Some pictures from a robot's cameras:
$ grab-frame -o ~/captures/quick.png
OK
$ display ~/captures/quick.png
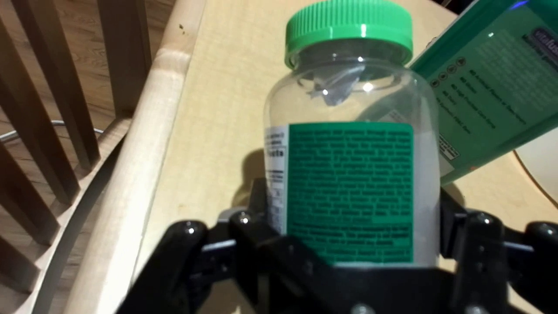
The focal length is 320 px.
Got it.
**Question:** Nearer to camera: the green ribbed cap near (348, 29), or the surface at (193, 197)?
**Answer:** the green ribbed cap near (348, 29)

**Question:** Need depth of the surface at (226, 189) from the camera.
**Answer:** roughly 213 mm

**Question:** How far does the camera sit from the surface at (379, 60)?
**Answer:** roughly 121 mm

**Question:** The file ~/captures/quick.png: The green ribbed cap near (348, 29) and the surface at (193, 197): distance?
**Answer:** roughly 136 mm

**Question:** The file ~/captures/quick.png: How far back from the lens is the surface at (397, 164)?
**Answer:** roughly 110 mm

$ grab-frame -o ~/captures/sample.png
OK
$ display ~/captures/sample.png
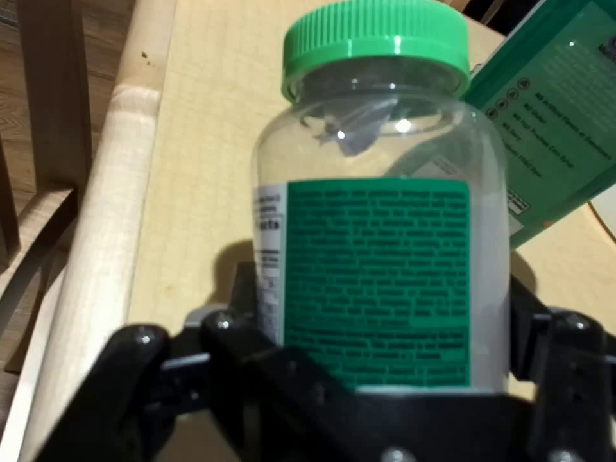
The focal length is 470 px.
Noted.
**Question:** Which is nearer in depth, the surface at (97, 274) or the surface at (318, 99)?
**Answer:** the surface at (318, 99)

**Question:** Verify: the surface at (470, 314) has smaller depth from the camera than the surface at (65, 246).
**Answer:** yes

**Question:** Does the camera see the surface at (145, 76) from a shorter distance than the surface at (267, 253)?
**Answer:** no

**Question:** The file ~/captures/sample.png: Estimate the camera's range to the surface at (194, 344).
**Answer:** roughly 115 mm

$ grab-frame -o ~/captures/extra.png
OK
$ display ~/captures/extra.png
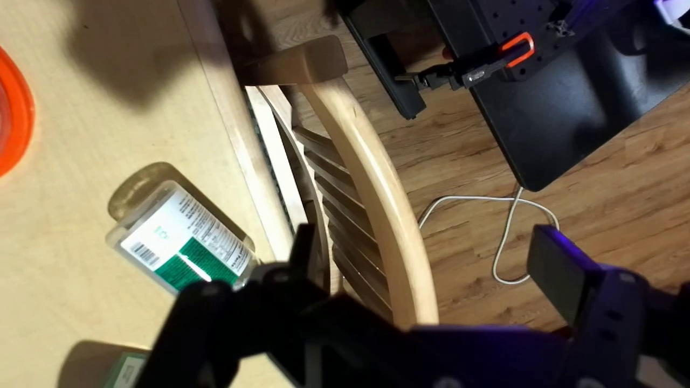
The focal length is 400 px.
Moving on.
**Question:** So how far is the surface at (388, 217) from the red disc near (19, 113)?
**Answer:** roughly 344 mm

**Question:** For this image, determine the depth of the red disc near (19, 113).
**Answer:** roughly 354 mm

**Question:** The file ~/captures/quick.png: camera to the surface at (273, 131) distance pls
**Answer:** roughly 127 mm

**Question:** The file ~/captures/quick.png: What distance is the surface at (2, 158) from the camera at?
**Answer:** roughly 223 mm

